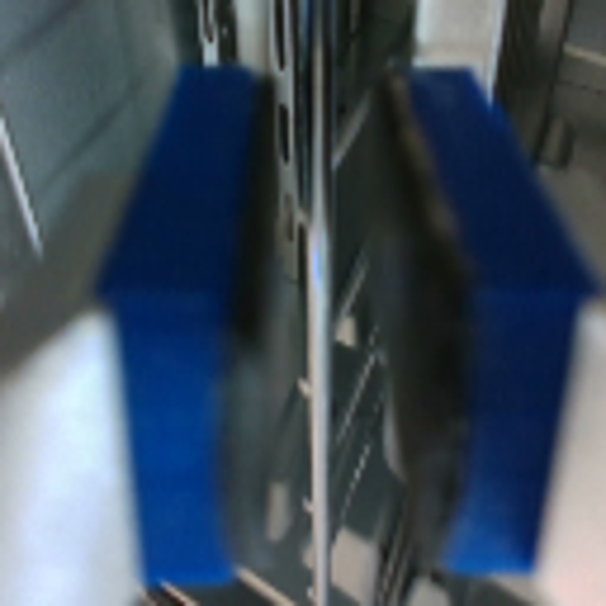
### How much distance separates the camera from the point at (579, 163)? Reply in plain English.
The camera sees the point at (579, 163) at a depth of 0.236 m.

